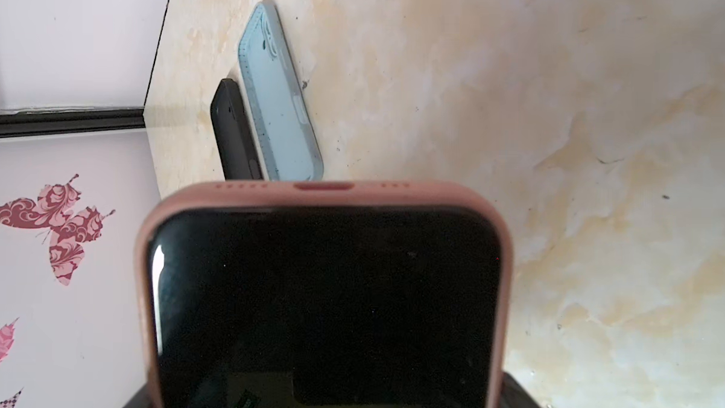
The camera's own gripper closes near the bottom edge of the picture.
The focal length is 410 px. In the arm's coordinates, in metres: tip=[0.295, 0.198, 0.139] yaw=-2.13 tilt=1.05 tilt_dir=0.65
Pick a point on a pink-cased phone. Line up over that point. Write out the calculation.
Pink-cased phone: at (221, 194)
Where the gripper would land: (323, 397)
Gap right in the image ≈ 0.003 m
Gap up in the image ≈ 0.049 m
Image right, in the arm's axes = (cos(yaw), sin(yaw)) = (cos(-2.13), sin(-2.13)) = (-0.531, -0.848)
Image up, in the arm's axes = (-sin(yaw), cos(yaw)) = (0.848, -0.531)
Move = gap right × image right + gap up × image up = 0.003 × (-0.531, -0.848) + 0.049 × (0.848, -0.531) = (0.040, -0.029) m
New position = tip + move = (0.295, 0.198) + (0.040, -0.029) = (0.335, 0.169) m
Length of the move = √(0.040² + (-0.029)²) = 0.049 m
Lined up to begin with (within 0.02 m)? 0.049 ≥ 0.02, so no
